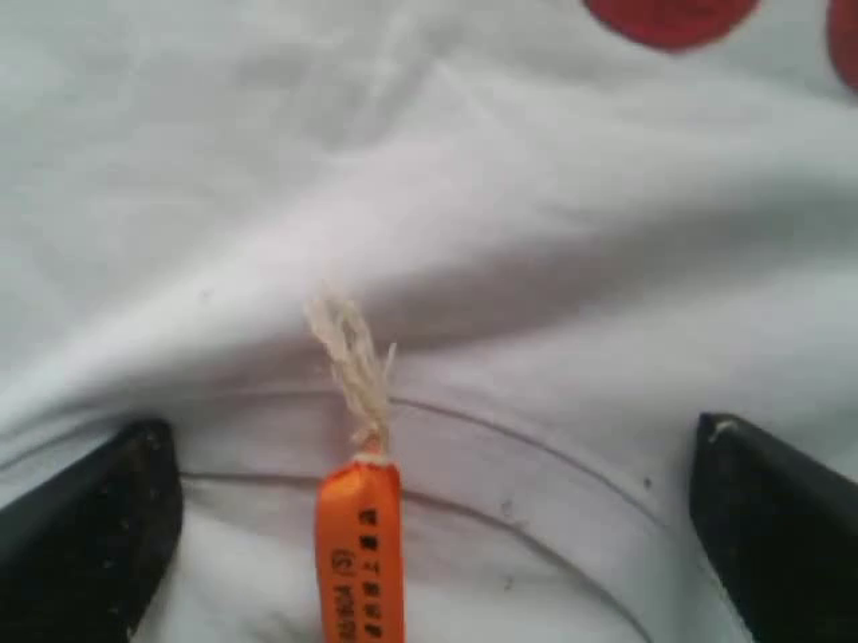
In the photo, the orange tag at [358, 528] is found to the left of the gripper.
